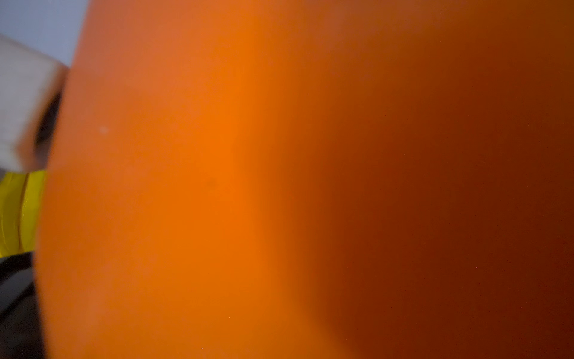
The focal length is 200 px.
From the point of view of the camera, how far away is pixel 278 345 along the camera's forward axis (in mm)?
44

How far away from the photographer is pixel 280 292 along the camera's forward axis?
0.042m

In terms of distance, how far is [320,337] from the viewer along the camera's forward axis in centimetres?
4.9

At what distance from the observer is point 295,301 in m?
0.045

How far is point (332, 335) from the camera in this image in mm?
48
